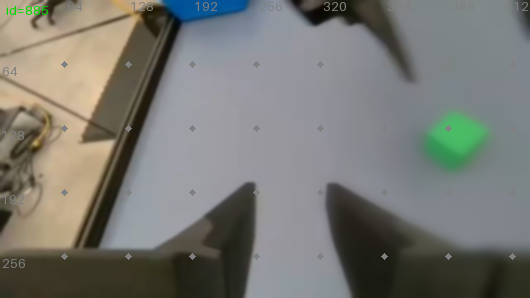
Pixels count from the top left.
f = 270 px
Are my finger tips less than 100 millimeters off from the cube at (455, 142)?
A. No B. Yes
A
